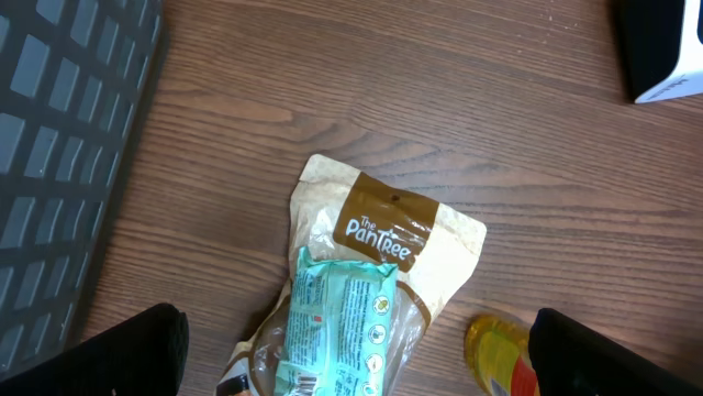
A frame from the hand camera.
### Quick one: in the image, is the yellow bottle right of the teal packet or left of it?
right

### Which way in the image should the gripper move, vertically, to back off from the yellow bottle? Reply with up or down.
up

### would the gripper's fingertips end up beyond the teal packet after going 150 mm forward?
yes

